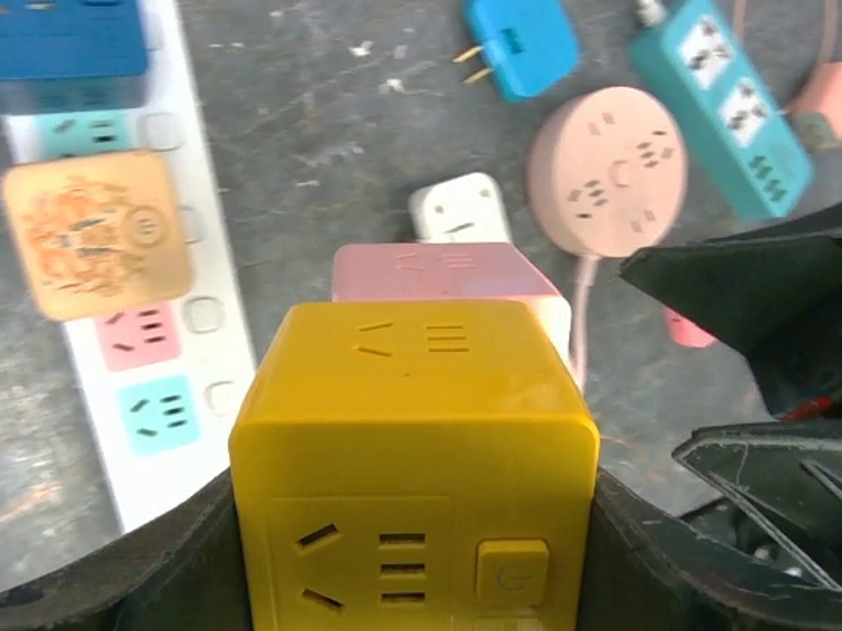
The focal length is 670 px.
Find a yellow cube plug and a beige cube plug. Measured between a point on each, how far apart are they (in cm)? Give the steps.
Yellow cube plug: at (416, 441), depth: about 10.4 cm
Beige cube plug: at (92, 213), depth: about 23.9 cm
Difference across the image: about 13.6 cm
Depth difference = 23.9 - 10.4 = 13.5 cm
Total distance = sqrt(difference across the image^2 + depth difference^2) = sqrt(13.6^2 + 13.5^2) = 19.2 cm
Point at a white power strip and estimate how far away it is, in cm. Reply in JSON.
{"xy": [207, 372], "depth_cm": 32.3}
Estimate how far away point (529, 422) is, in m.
0.104
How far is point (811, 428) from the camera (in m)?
0.192
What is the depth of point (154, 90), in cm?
29.2
